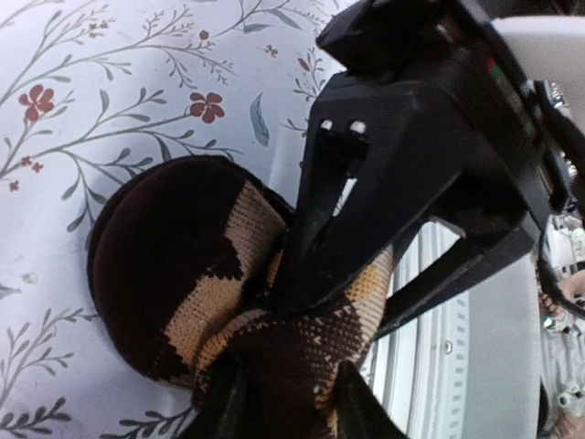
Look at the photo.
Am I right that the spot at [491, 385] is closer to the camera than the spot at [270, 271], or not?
no
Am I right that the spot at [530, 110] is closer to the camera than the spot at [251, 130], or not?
yes
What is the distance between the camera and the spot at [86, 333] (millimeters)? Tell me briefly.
It's about 78 millimetres away.
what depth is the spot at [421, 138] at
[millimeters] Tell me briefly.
About 62 millimetres.
